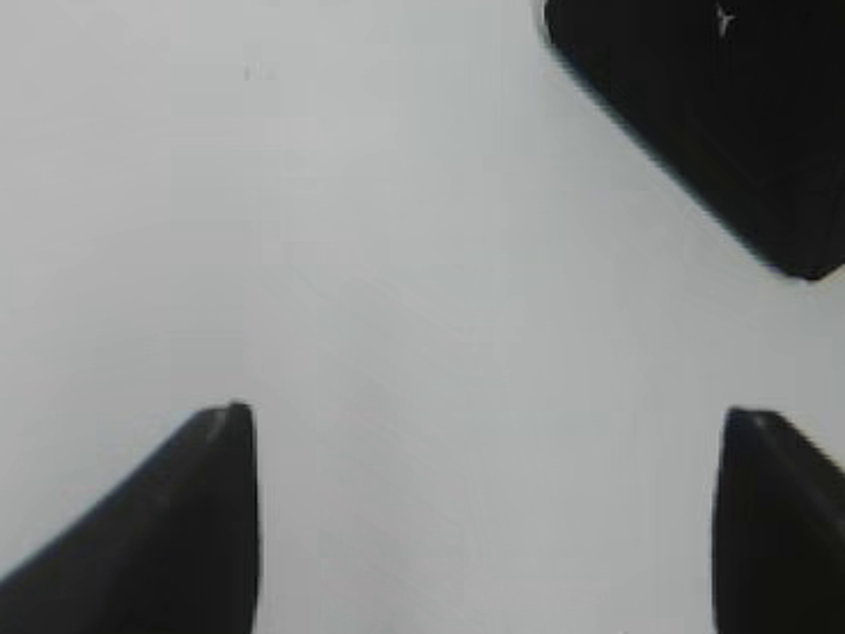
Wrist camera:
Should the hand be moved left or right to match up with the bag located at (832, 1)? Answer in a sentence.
That's right.

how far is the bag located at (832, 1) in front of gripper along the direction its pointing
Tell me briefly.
Looks like 23.8 centimeters.

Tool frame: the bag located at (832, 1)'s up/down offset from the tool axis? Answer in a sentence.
Moving 0.8 centimeters up aligns it.

